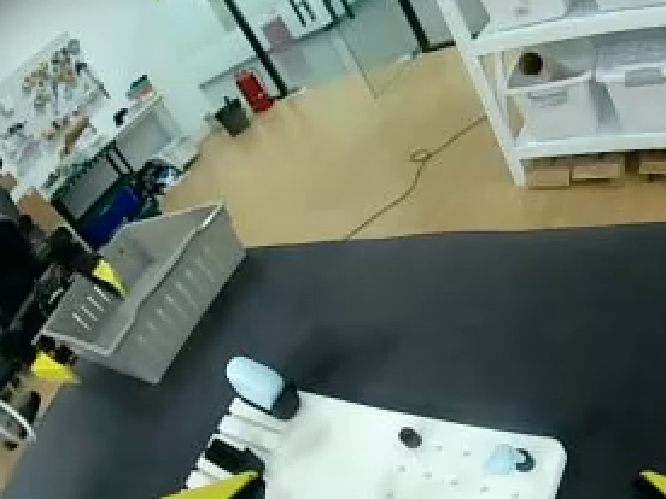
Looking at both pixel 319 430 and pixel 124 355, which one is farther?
pixel 124 355

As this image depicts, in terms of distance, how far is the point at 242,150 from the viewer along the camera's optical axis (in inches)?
154.73

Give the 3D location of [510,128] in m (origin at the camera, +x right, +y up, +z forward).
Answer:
(0.592, 0.428, 1.657)

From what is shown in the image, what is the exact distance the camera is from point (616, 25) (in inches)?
45.04

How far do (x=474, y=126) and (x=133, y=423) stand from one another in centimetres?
209.7

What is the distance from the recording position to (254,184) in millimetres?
3183

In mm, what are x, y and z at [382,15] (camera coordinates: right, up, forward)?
(275, 1734, 3501)

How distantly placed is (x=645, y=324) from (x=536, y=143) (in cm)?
147.6

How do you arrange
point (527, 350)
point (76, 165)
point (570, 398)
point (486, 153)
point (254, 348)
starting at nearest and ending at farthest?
point (570, 398) → point (527, 350) → point (254, 348) → point (486, 153) → point (76, 165)

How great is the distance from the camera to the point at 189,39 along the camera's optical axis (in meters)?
4.45

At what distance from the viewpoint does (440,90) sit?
2804 millimetres

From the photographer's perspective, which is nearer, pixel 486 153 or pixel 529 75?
pixel 529 75

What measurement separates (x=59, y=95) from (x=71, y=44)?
1.510 ft

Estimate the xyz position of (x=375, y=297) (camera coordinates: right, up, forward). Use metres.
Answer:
(0.038, -0.043, 0.458)

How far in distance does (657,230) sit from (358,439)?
0.28 metres

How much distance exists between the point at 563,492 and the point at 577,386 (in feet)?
0.23

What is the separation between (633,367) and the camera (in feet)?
0.87

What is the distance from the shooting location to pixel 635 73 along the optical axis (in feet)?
4.00

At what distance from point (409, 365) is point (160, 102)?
465.5cm

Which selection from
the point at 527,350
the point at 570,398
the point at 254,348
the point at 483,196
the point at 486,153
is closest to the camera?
the point at 570,398

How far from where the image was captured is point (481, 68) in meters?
1.50

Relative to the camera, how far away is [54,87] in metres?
3.66

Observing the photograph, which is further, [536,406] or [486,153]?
[486,153]
